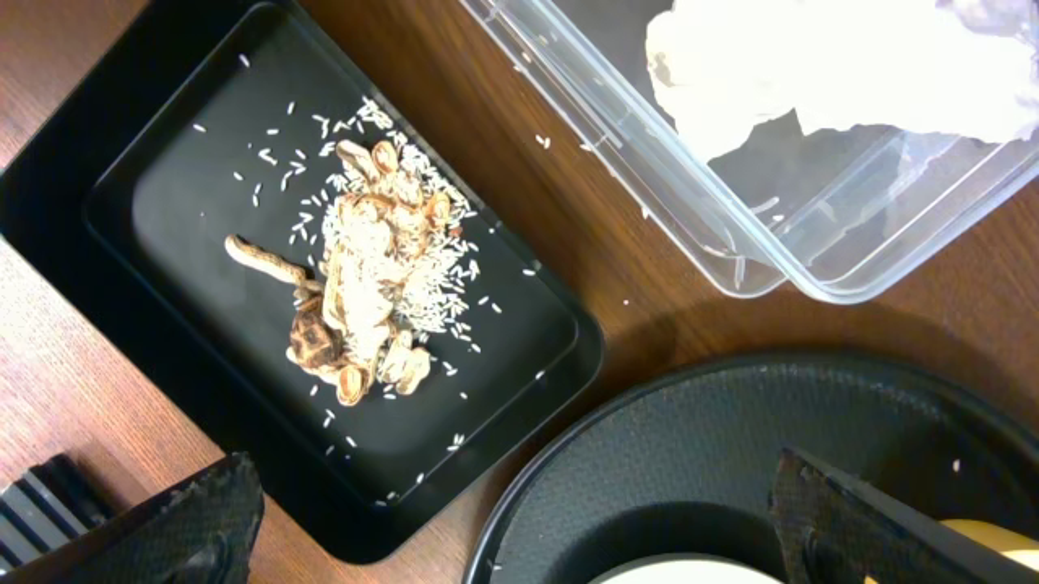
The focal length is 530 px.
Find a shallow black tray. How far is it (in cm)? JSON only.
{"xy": [124, 200], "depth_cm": 29.1}
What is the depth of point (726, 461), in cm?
29.8
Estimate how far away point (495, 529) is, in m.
0.300
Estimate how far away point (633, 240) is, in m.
0.287
